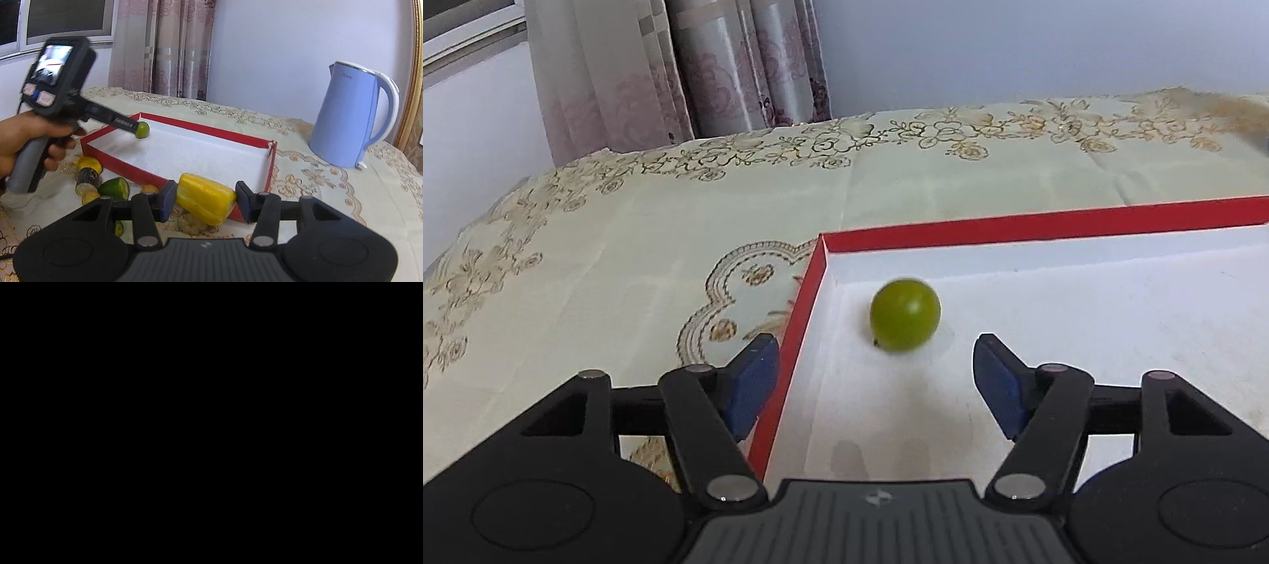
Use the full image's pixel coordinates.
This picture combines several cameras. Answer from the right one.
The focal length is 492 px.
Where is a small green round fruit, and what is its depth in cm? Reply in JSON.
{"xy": [904, 316], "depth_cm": 22.1}
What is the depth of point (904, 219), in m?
0.342
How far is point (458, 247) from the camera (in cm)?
40.8
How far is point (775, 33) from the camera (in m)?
0.950
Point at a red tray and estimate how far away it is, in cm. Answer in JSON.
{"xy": [1046, 221], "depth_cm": 26.7}
